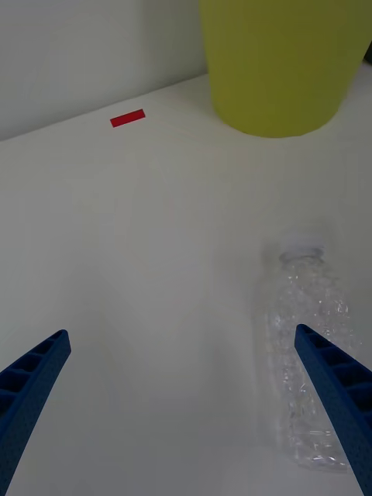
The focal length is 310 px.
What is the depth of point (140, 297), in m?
0.276
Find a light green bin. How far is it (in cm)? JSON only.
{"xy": [283, 70], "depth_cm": 28.1}
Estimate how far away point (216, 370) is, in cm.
23.6
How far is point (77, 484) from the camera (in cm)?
20.8
